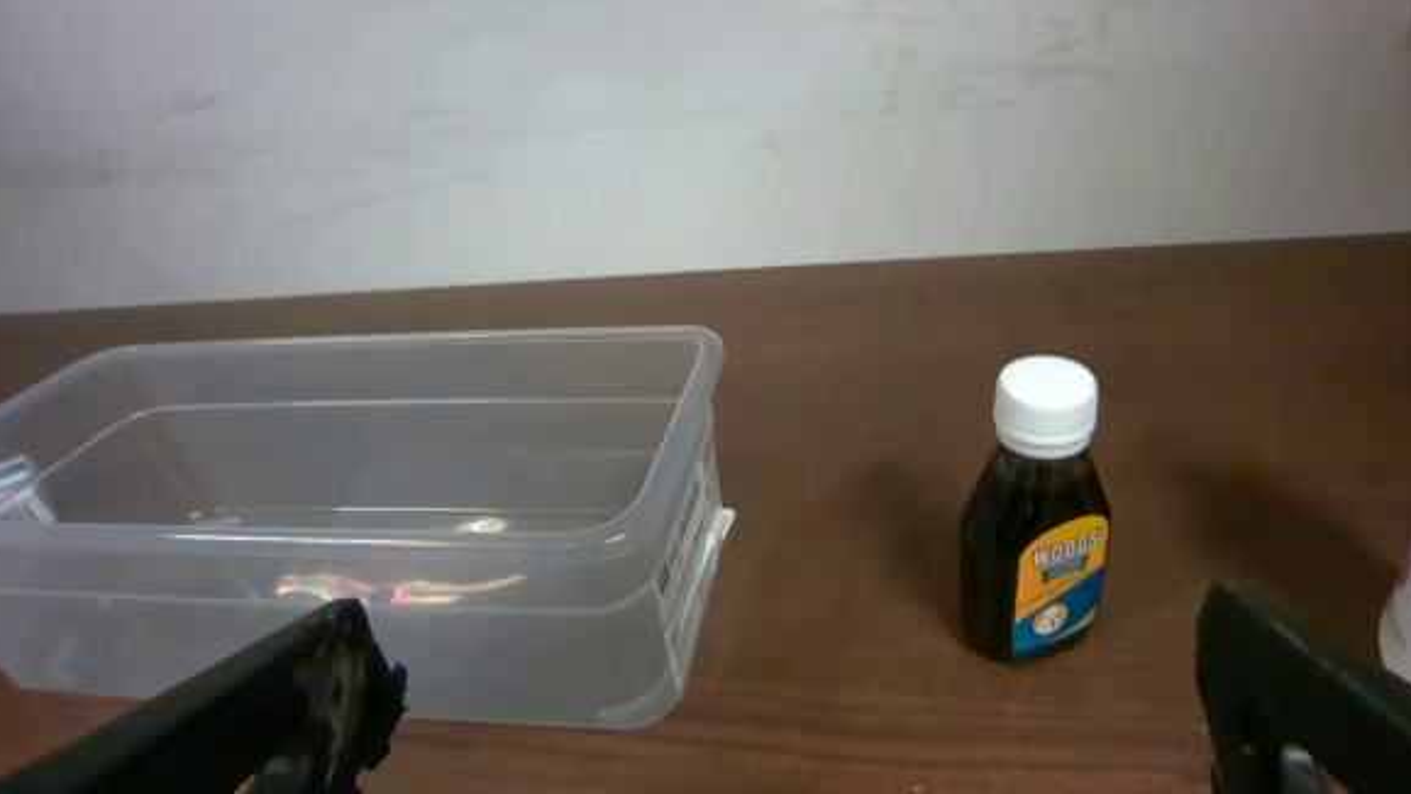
[request] If the screen darkens row by row starting at the top, which of the white cap at pixel <1046, 389> or the bottle at pixel <1036, 516> goes dark first?
[reply] the white cap
[request] Compared with panning left, does panning the camera right carry more or less chance of the white cap at pixel <1046, 389> blocking the middle of the view?
[reply] more
[request] If objects were handed over in order from the top of the image to the bottom, which of the bottle at pixel <1036, 516> or the white cap at pixel <1046, 389> would be handed over first?
[reply] the white cap
